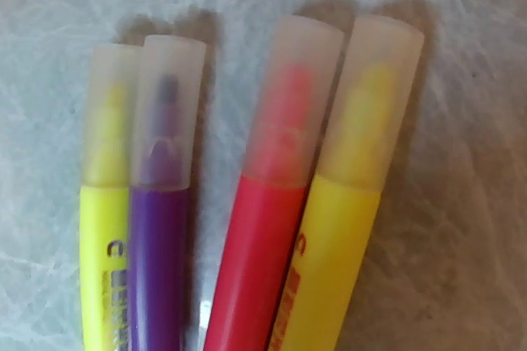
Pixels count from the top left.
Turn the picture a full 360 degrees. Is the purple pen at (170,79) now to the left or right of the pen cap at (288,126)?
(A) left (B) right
(A)
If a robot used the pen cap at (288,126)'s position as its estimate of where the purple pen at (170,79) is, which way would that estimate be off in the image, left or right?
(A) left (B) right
(B)
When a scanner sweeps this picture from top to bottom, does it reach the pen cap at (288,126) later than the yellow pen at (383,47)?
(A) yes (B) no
(A)
